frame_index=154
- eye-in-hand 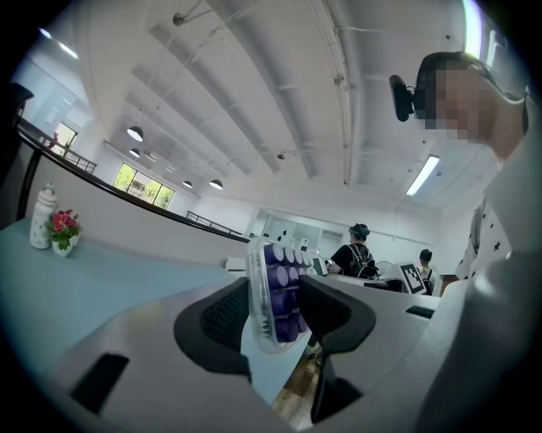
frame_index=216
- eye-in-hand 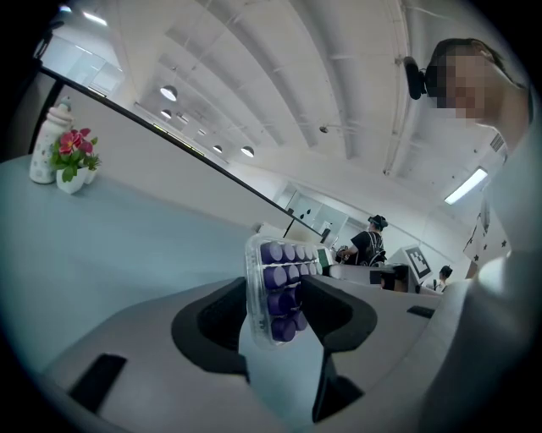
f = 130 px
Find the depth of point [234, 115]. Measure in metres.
3.94 m
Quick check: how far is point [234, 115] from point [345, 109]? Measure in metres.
3.79 m
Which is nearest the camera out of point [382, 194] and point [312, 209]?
Point [382, 194]
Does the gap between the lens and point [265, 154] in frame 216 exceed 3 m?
Yes
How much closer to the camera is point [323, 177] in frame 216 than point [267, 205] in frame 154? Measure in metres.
0.75 m
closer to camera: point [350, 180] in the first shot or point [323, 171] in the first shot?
Point [350, 180] in the first shot
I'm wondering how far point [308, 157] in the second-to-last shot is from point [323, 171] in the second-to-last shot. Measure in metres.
0.66 m
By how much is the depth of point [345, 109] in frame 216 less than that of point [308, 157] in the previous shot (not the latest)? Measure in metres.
1.31 m
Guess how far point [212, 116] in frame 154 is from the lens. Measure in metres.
2.80 m
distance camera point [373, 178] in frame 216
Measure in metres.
2.86 m
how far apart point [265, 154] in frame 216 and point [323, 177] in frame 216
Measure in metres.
2.78 m
